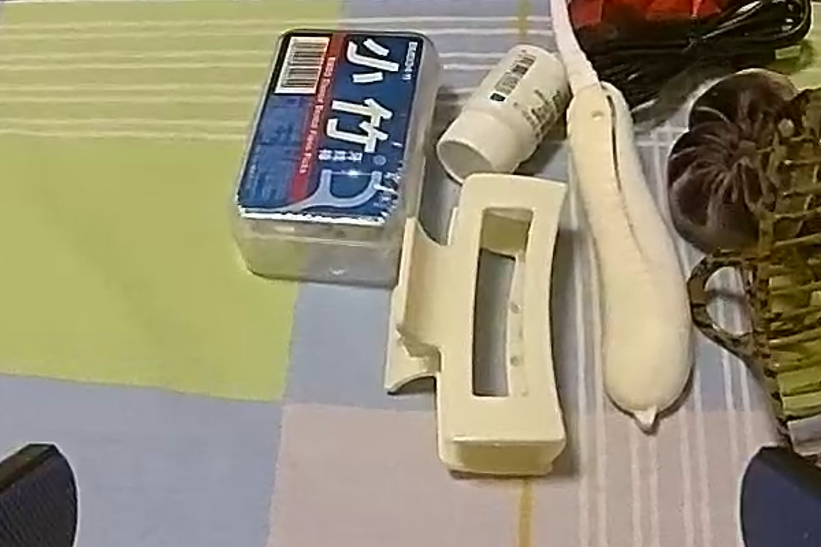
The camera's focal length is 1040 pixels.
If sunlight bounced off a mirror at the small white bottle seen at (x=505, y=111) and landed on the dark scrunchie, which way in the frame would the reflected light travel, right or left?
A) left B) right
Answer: B) right
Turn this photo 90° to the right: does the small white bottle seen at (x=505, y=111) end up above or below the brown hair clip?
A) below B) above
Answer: B) above
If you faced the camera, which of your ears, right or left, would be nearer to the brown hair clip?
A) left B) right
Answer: A) left
